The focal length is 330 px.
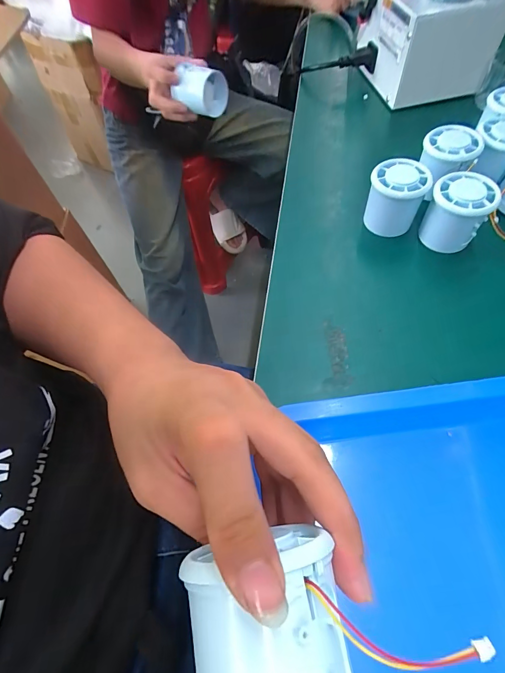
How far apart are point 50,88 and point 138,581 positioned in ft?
5.54

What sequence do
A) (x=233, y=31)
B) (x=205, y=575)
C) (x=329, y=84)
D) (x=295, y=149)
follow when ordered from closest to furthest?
1. (x=205, y=575)
2. (x=295, y=149)
3. (x=329, y=84)
4. (x=233, y=31)

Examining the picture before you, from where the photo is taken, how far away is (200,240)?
1126 mm

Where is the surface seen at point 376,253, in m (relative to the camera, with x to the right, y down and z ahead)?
(0.136, -0.091, 0.365)

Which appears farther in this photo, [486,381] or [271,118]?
[271,118]

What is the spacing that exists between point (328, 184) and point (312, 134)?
109mm

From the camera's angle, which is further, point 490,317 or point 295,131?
point 295,131

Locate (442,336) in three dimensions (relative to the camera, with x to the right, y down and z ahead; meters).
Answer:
(0.180, 0.000, 0.316)

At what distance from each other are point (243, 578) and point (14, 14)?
2.657 feet

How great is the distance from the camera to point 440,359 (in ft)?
1.02

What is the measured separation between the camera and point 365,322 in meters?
0.32

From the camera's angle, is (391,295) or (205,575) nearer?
(205,575)

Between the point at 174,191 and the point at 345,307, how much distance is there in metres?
0.63

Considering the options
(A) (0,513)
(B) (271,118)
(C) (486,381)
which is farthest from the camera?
(B) (271,118)

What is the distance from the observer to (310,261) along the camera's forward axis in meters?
0.36

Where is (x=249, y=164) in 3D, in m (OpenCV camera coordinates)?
(-0.007, -0.449, 0.874)

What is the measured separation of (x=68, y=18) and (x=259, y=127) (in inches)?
33.68

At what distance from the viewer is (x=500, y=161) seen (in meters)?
0.35

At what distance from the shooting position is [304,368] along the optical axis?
29.5cm

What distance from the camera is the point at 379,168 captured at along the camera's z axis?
1.113 feet

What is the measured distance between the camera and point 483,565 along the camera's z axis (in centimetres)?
23.7

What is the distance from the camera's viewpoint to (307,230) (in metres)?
0.38

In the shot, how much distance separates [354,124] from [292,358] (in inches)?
16.73
